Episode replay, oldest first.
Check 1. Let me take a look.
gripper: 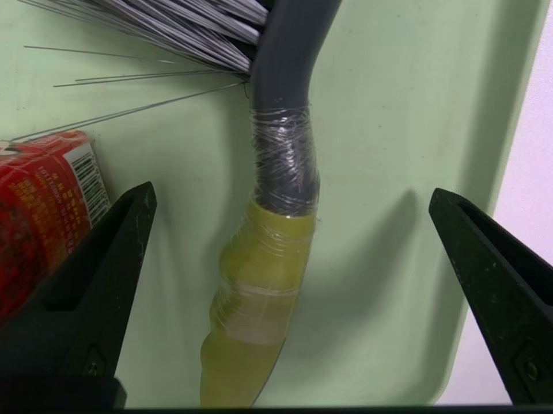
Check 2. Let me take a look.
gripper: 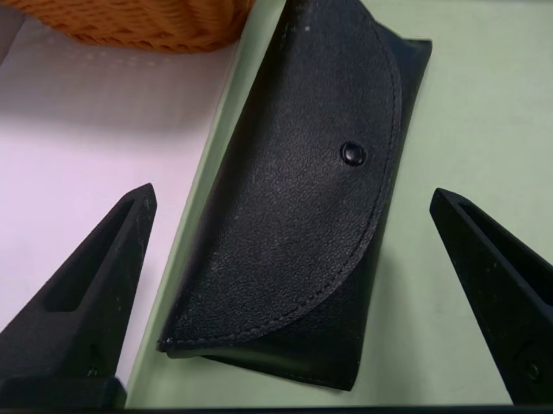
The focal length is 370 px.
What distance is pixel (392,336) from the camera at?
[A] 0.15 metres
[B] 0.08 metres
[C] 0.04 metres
[A] 0.15 metres
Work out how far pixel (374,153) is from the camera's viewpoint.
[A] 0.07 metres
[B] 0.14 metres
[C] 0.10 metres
[B] 0.14 metres
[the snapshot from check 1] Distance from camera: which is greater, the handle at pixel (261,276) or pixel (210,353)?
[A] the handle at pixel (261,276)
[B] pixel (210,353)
[B] pixel (210,353)
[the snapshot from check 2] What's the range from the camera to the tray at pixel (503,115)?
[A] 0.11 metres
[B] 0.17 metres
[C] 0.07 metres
[B] 0.17 metres
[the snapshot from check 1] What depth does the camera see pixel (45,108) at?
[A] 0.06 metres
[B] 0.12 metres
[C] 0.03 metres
[B] 0.12 metres
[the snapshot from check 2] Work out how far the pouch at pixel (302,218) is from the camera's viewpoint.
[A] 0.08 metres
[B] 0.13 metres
[B] 0.13 metres
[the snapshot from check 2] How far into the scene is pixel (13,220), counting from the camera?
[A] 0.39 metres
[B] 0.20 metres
[B] 0.20 metres
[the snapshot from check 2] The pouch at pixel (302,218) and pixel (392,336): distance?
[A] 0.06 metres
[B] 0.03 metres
[A] 0.06 metres
